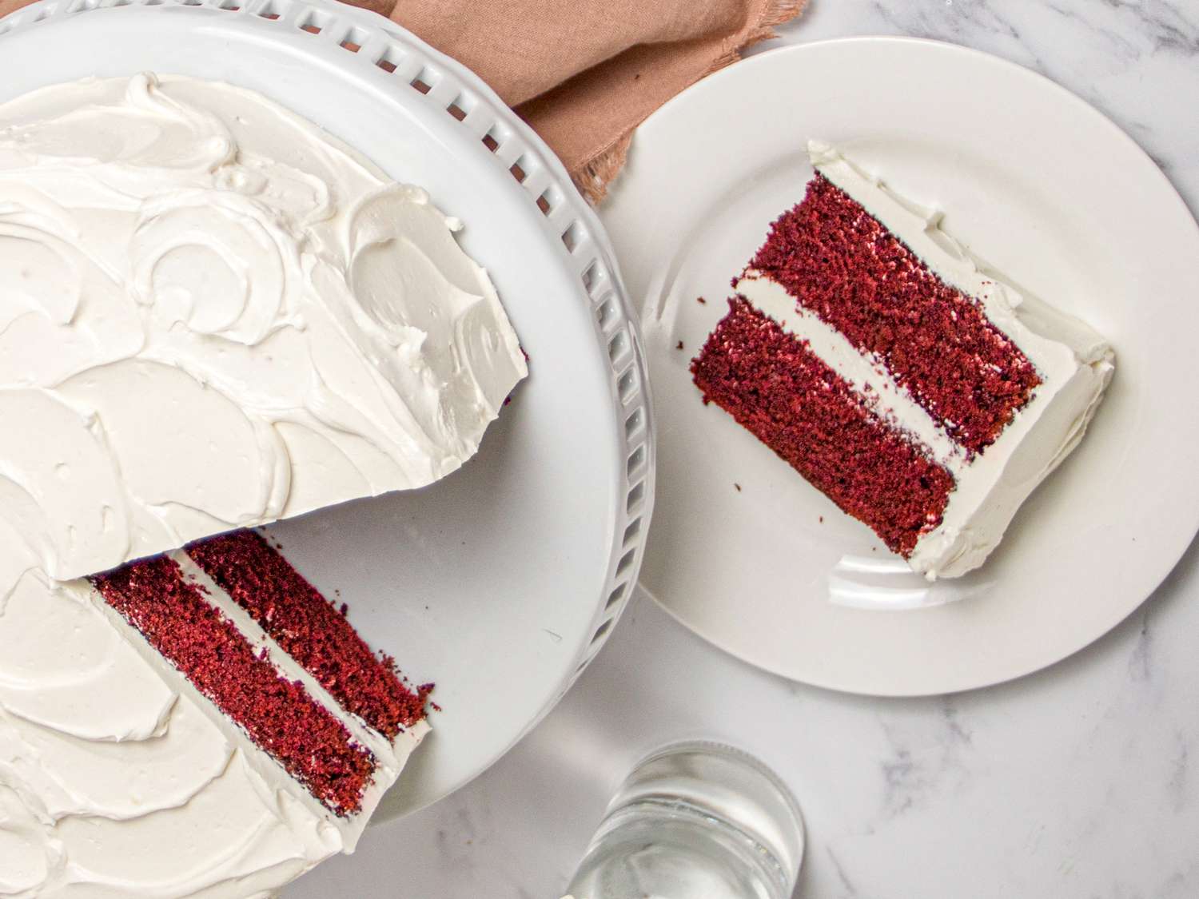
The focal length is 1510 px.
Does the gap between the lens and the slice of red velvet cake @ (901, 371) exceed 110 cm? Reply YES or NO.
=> NO
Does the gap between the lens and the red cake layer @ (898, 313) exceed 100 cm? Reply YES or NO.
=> NO
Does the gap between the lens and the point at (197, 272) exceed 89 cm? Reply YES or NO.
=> NO
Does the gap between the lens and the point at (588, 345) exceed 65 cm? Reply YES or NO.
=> NO
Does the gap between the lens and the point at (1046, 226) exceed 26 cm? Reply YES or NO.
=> YES
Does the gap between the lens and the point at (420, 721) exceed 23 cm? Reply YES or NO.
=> YES
